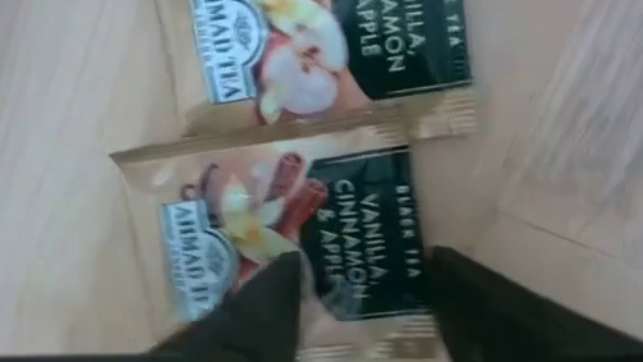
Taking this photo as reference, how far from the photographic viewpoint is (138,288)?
0.09m

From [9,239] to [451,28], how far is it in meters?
0.11

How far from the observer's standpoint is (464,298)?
8.1 cm

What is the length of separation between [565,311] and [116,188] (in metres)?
0.09

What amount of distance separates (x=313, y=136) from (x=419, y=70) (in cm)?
2.5

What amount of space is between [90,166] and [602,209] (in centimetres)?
10.7

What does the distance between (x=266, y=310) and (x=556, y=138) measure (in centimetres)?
6.4

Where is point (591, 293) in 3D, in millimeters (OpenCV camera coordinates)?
(54, 23, 82)

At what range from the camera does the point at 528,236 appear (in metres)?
0.08

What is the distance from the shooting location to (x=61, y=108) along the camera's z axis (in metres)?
0.09

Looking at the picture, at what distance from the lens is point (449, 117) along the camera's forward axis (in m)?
0.08

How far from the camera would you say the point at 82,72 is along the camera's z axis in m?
0.09

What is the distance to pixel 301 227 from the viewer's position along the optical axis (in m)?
0.09

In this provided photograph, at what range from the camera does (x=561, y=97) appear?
7.9cm

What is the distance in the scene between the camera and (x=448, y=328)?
0.09 meters

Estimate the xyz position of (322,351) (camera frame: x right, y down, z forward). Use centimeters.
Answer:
(0.0, 3.8, 9.1)

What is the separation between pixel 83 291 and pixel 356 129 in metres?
0.07

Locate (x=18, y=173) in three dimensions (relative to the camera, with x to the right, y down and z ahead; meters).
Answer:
(-0.069, -0.002, 0.094)
